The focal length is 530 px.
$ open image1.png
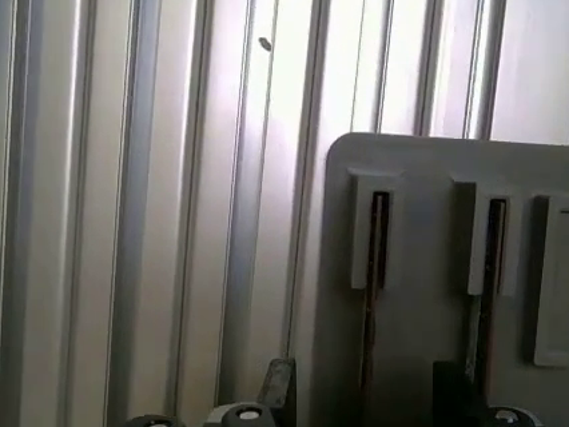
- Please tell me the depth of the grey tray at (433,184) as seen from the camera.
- 17.6cm, roughly.
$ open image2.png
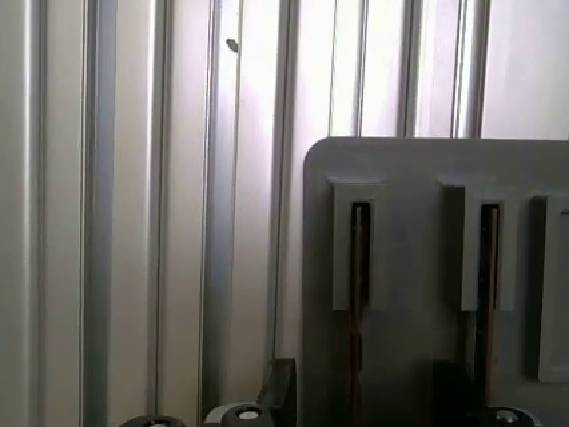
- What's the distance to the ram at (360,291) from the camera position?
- Somewhere near 15.0cm.
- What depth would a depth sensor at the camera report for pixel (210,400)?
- Roughly 17.9cm from the viewpoint.
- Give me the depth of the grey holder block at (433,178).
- Roughly 16.1cm.
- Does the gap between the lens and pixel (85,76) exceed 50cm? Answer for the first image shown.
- No.
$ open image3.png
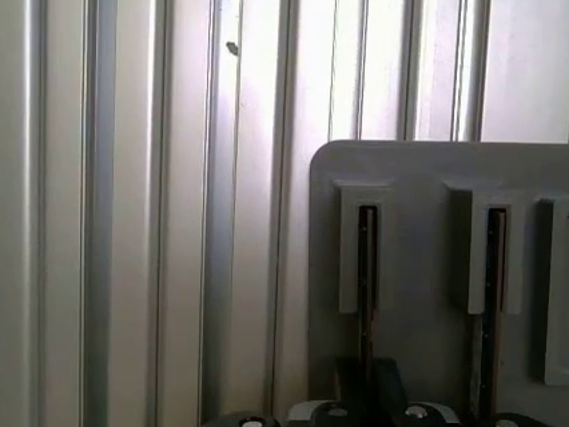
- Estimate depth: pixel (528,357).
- Looks like 16.2cm.
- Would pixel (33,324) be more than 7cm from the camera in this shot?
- Yes.
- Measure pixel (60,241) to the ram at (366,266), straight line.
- Looks like 10.0cm.
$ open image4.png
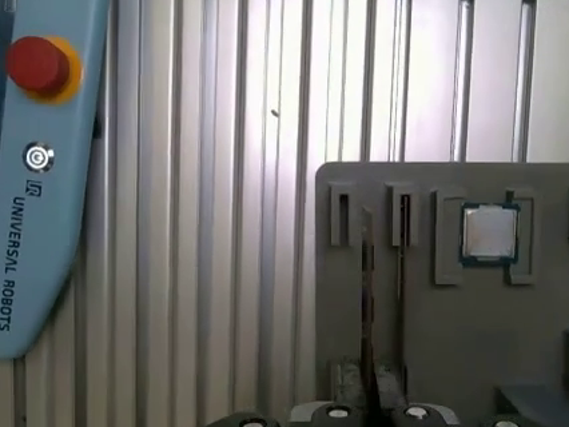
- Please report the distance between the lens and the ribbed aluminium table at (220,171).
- Looks like 33.7cm.
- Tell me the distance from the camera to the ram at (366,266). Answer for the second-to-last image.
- 16.1cm, roughly.
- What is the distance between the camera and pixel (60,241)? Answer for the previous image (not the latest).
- Close to 17.8cm.
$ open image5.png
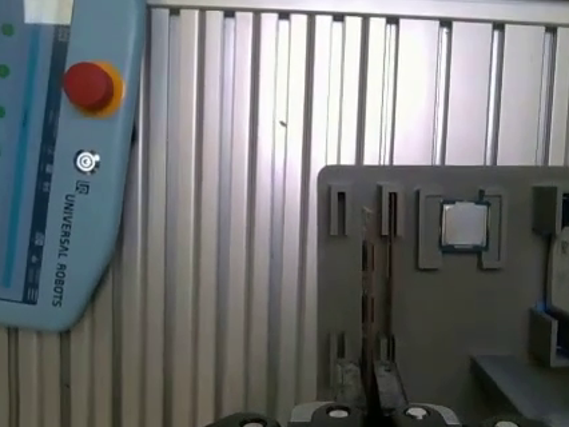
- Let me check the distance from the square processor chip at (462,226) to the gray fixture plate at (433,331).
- It comes to 8.3cm.
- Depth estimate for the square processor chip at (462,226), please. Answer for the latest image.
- Around 36.9cm.
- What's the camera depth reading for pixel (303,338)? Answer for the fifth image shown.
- Looks like 39.9cm.
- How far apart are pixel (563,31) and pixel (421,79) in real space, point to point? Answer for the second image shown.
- 4.9cm
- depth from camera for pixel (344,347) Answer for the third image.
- Maybe 16.5cm.
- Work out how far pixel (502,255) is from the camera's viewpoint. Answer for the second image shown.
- Roughly 15.5cm.
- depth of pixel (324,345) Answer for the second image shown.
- 16.8cm or so.
